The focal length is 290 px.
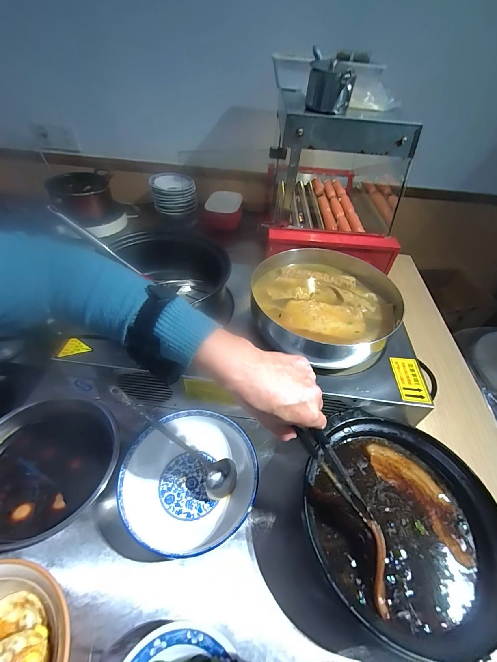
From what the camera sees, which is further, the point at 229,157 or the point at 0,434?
the point at 229,157

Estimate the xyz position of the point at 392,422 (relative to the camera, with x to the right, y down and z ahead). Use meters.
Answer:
(0.254, 0.162, 0.517)

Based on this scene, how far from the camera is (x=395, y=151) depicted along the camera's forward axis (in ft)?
2.013

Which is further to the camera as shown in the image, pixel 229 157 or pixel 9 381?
pixel 9 381

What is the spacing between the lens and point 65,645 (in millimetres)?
350

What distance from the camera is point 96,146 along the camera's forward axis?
1155mm

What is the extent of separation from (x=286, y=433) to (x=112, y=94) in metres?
1.077

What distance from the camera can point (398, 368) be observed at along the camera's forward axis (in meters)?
0.565

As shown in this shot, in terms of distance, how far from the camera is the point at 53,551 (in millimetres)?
447

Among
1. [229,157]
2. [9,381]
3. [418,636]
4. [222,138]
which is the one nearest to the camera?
[418,636]

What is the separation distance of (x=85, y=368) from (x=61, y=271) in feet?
1.111

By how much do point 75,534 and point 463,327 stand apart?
1404 millimetres

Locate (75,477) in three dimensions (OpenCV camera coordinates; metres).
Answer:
(-0.278, 0.235, 0.471)

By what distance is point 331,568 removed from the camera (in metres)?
0.400

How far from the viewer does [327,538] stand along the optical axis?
0.422 m

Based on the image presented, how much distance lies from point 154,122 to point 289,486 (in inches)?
44.91

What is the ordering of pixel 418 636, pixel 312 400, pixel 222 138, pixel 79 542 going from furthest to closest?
pixel 222 138 > pixel 79 542 > pixel 418 636 > pixel 312 400

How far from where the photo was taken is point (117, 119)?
1.010 m

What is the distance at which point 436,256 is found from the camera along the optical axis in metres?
1.269

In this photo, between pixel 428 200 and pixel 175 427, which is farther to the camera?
pixel 428 200

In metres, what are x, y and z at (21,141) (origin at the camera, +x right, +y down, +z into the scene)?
(-0.929, -0.776, 1.201)

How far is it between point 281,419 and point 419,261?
1284 mm

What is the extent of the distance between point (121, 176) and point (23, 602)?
124.3cm
